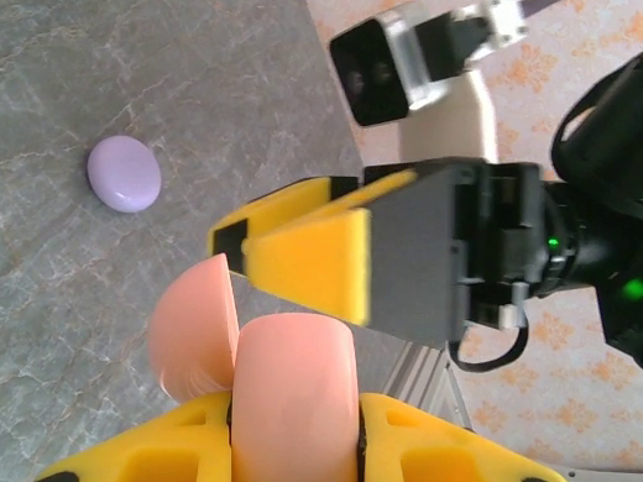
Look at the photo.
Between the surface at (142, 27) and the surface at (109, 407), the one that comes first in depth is the surface at (109, 407).
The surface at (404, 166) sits 20 cm from the camera.
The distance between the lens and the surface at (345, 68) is 21 cm.
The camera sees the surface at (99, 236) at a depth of 29 cm.
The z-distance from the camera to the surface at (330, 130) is 60 cm.
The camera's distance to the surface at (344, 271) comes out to 14 cm.
